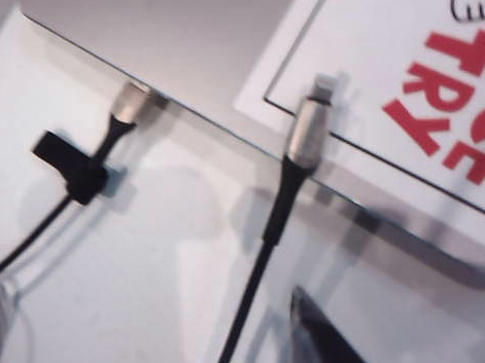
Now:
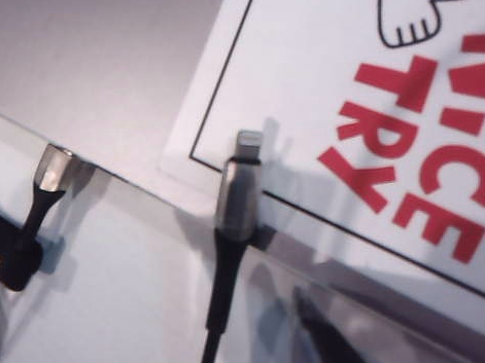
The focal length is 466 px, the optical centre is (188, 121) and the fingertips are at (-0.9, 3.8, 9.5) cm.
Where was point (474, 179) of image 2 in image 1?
out of view
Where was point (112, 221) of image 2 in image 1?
[174, 157]
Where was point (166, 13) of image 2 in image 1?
out of view
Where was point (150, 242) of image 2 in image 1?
[208, 178]
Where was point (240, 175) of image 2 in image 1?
[313, 111]
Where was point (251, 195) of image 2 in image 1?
[320, 131]
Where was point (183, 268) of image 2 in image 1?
[237, 201]
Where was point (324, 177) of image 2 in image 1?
[386, 124]
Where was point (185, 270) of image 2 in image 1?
[238, 204]
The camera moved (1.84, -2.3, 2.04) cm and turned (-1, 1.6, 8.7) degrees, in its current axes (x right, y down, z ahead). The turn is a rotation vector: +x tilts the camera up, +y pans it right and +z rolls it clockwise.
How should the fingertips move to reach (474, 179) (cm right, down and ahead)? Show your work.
Match in image 1: out of view, so can't triangulate
Depth by eye ≈ 9.8 cm
Right of the camera = (x − centre x) × depth ÷ focal length = (474 − 188) × 9.8 ÷ 466 = 6.0 cm
Down from the camera = (y − centre y) × depth ÷ focal length = (179 − 121) × 9.8 ÷ 466 = 1.2 cm
Offset = (right, down, depth) − fingertips = (6.0, 1.2, 9.8) − (-0.9, 3.8, 9.5) = (6.9, -2.6, 0.3) cm
Is that point where the fingertips would close? no
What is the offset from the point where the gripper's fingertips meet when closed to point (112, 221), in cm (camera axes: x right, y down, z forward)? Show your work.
Match in image 1: (174, 157)
Lens distortion: small
With the camera's turn undone = (174, 157) rotated by (1, -1.6, -8.7) degrees = (166, 152)
Shift in y = 152 − 221 = -69 px
Pixels from centre = 152 − 121 = 31 px
Depth = (focal length × move down − pixels from centre × move ahead) ÷ shift = (466 × (-2.3) − 31 × 2.04) ÷ (-69) = (-1071.8 − 63.24) ÷ (-69) = -1135.04 ÷ (-69) = 16.4 cm
Right of the camera = (x − centre x) × depth ÷ focal length = (112 − 188) × 16.4 ÷ 466 = -2.7 cm
Down from the camera = (y − centre y) × depth ÷ focal length = (221 − 121) × 16.4 ÷ 466 = 3.5 cm
Offset = (right, down, depth) − fingertips = (-2.7, 3.5, 16.4) − (-0.9, 3.8, 9.5) = (-1.8, -0.3, 6.9) cm
Is that point where the fingertips would close? no
